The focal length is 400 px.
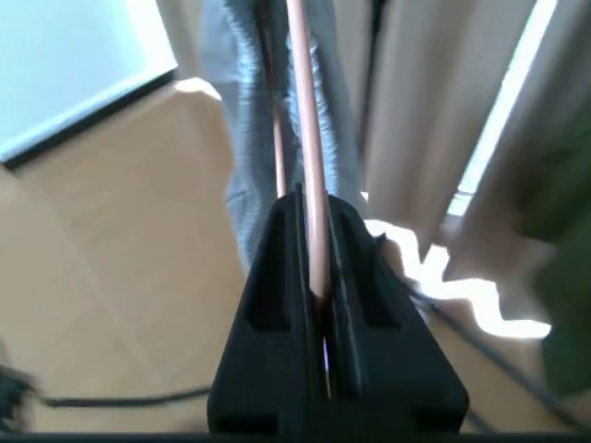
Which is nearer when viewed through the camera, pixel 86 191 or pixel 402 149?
pixel 402 149

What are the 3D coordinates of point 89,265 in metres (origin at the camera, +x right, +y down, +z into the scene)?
(-0.668, 0.141, 1.262)

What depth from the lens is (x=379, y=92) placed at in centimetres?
89.6

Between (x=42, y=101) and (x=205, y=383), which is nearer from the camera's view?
(x=205, y=383)

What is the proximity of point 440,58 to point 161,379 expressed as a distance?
0.978m

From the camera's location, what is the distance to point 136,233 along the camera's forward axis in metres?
1.312

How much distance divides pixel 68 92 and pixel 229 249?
100.1 centimetres

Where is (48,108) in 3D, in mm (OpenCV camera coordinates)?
(-991, -452, 1554)

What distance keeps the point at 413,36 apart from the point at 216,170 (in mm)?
883

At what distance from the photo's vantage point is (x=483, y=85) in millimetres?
658

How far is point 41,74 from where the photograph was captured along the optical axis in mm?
1463

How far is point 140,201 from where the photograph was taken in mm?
1388

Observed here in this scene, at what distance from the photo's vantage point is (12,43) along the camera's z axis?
133.3cm

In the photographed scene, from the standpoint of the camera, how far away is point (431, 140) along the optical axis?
797 mm

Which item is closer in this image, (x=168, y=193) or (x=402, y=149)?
(x=402, y=149)

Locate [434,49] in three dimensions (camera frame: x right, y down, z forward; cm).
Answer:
(22.9, -28.6, 67.0)

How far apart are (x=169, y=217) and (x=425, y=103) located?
90.6cm

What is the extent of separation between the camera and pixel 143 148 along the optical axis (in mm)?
1532

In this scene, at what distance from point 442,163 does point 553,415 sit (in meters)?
0.625

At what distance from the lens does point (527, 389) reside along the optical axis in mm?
939

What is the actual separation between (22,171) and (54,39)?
1.718ft
